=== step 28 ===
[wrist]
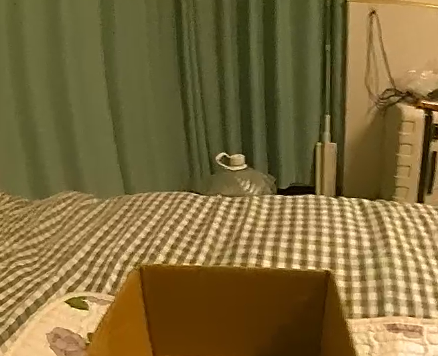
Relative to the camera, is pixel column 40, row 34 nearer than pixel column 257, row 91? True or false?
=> True
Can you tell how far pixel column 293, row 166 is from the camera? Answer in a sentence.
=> The distance from the camera to pixel column 293, row 166 is 2.38 metres.
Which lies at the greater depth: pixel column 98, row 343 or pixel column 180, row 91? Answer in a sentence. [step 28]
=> Given pixel column 98, row 343 and pixel column 180, row 91, the farther one from the lens is pixel column 180, row 91.
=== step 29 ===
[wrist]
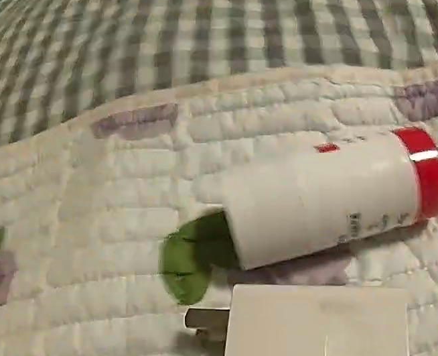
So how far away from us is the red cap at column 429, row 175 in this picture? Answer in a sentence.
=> The range from the camera to the red cap at column 429, row 175 is 0.13 metres.
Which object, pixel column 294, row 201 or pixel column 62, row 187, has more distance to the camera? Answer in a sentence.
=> Out of pixel column 294, row 201 and pixel column 62, row 187, the one further from the camera is pixel column 62, row 187.
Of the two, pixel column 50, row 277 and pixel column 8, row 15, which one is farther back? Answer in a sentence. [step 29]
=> As for pixel column 50, row 277 and pixel column 8, row 15, the farther away is pixel column 8, row 15.
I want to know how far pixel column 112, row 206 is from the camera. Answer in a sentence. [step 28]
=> Looking through the camera, pixel column 112, row 206 is about 0.72 metres away.
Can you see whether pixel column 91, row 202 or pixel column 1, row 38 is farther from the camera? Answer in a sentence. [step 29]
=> As for pixel column 91, row 202 and pixel column 1, row 38, the farther away is pixel column 1, row 38.
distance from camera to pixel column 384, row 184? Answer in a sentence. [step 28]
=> The estimated depth of pixel column 384, row 184 from the camera is 2.02 metres.
